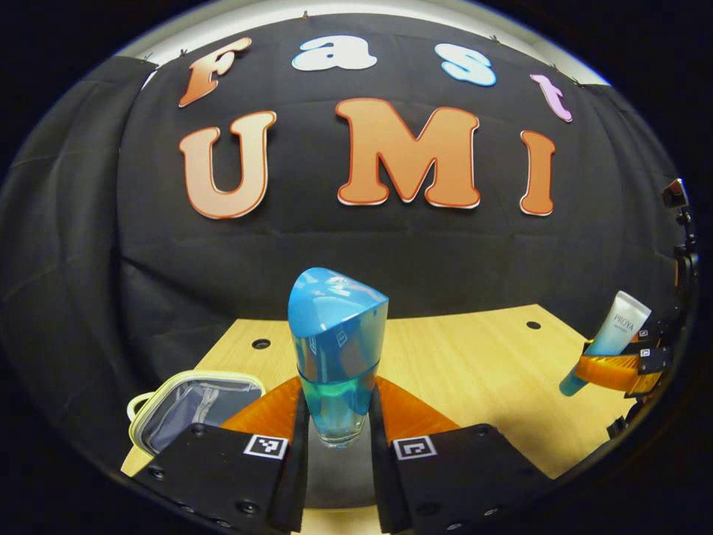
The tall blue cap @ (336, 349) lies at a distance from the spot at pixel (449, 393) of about 0.494 m.
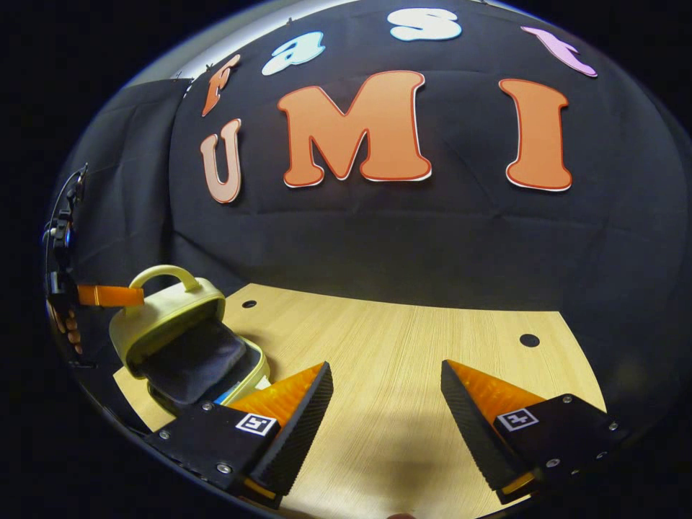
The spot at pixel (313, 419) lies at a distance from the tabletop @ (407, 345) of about 0.416 m.
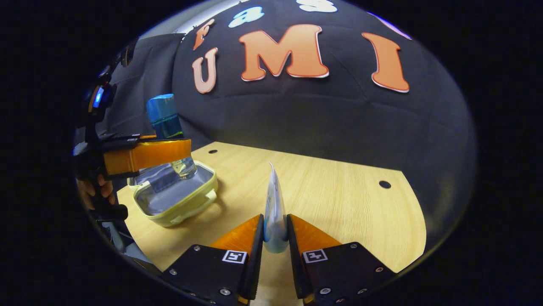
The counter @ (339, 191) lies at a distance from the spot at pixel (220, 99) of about 0.685 m.
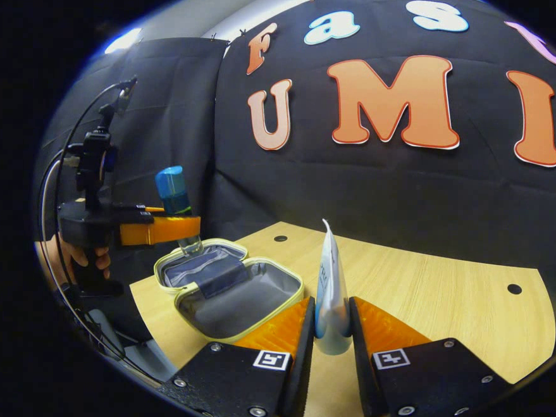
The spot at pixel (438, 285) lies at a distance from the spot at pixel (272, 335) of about 0.501 m.
